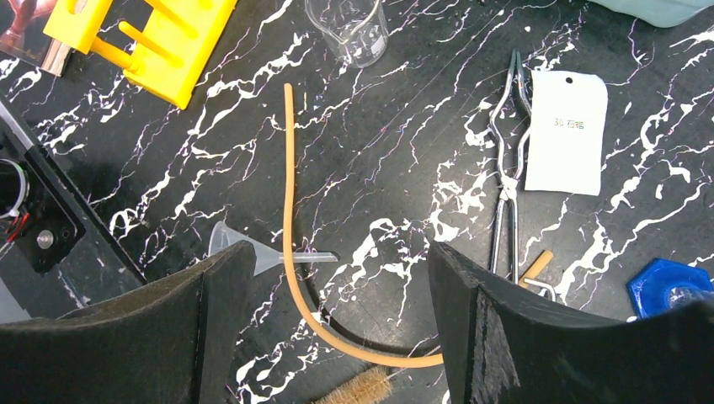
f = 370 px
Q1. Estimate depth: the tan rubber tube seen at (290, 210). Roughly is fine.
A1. Roughly 324 millimeters from the viewpoint.

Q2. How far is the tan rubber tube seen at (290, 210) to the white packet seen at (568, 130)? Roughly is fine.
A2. Best guess: 235 millimeters.

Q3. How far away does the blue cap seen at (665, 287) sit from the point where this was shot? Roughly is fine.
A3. Close to 263 millimeters.

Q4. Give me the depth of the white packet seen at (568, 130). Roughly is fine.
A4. About 281 millimeters.

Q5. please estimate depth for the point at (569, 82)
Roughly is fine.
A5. The depth is 285 millimeters.

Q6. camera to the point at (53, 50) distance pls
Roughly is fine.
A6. Estimated at 393 millimeters.

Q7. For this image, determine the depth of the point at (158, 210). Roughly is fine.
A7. The depth is 367 millimeters.

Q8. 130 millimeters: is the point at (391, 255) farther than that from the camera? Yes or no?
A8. Yes.

